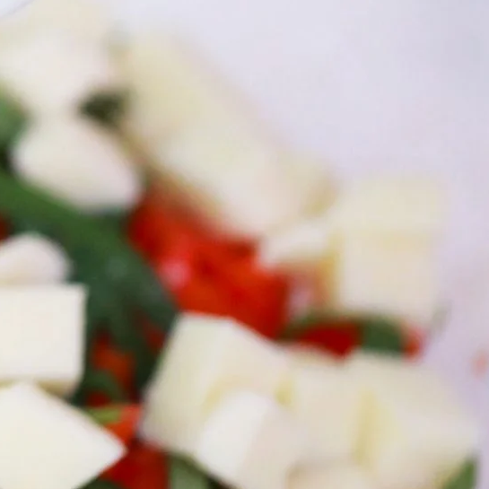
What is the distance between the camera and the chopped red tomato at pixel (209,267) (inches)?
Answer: ~15.7 inches.
